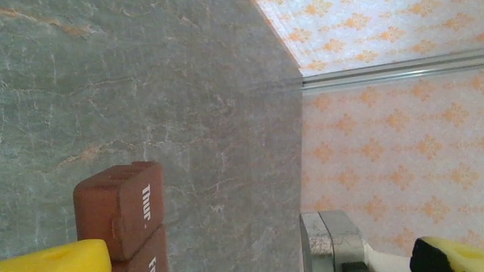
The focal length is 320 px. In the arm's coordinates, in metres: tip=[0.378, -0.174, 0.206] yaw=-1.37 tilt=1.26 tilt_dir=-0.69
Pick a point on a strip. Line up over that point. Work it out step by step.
Strip: pixel (122, 210)
Where the gripper would land: (131, 245)
Error right in the picture ≈ -0.007 m
Error up in the picture ≈ 0.013 m
Picture right, in the arm's axes = (cos(yaw), sin(yaw)) = (cos(-1.37), sin(-1.37)) = (0.199, -0.980)
Picture up, in the arm's axes = (-sin(yaw), cos(yaw)) = (0.980, 0.199)
Move = error right × picture right + error up × picture up = -0.007 × (0.199, -0.980) + 0.013 × (0.980, 0.199) = (0.011, 0.009) m
Target = tip + move = (0.378, -0.174) + (0.011, 0.009) = (0.389, -0.165) m
Length of the move = √(0.011² + 0.009²) = 0.014 m
Already lined up (within 0.02 m)? 0.014 < 0.02, so yes
